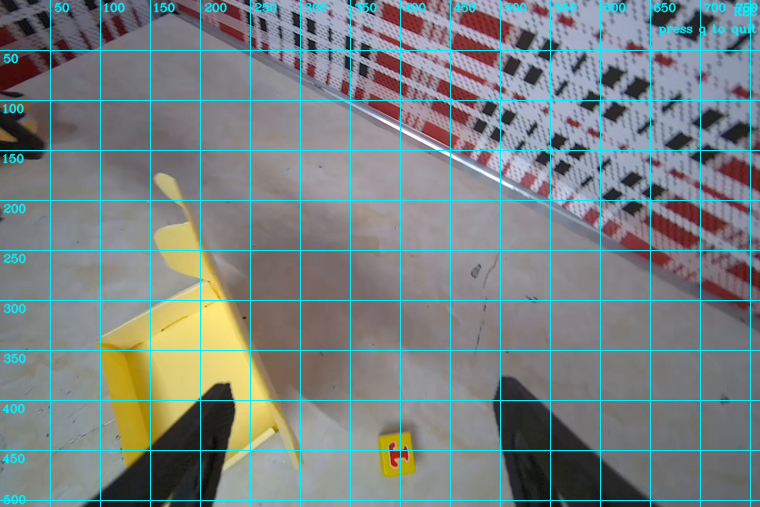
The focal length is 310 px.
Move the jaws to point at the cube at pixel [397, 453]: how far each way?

right: 35 mm / down: 209 mm

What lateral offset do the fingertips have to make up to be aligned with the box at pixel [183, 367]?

left: 178 mm

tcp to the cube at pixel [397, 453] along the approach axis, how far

100 mm

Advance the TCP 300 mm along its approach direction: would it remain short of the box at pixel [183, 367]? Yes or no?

no

